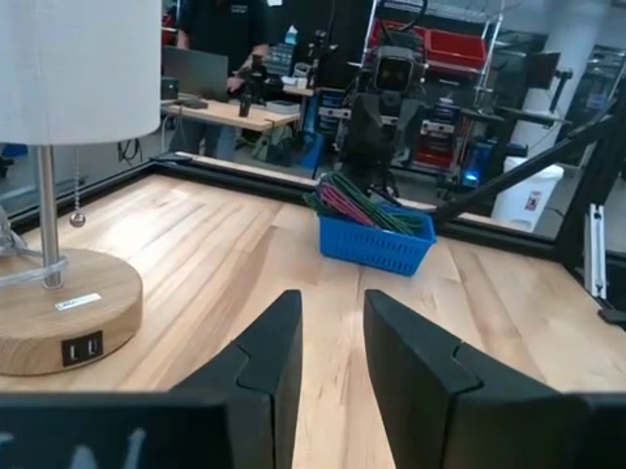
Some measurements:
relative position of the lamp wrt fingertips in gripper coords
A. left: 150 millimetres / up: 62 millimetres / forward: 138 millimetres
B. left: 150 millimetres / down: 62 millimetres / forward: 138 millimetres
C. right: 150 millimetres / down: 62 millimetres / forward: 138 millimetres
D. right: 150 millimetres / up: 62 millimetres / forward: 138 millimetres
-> A.
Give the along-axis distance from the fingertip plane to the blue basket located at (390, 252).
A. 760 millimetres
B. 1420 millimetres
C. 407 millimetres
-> C.
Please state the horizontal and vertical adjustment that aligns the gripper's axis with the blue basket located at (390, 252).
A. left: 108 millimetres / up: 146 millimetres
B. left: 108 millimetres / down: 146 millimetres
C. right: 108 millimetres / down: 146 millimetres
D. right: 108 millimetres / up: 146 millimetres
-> C.
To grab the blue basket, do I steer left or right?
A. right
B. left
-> A.
